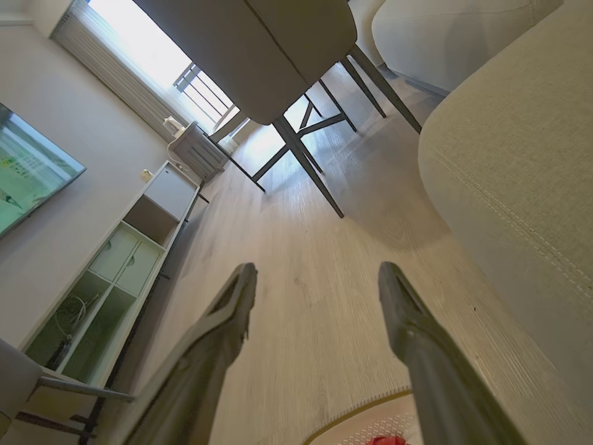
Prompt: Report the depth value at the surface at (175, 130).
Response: 337.5 centimetres.

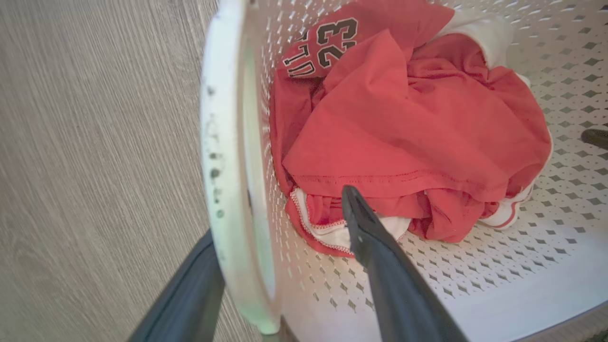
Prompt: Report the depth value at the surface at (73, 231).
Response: 21.4 centimetres.

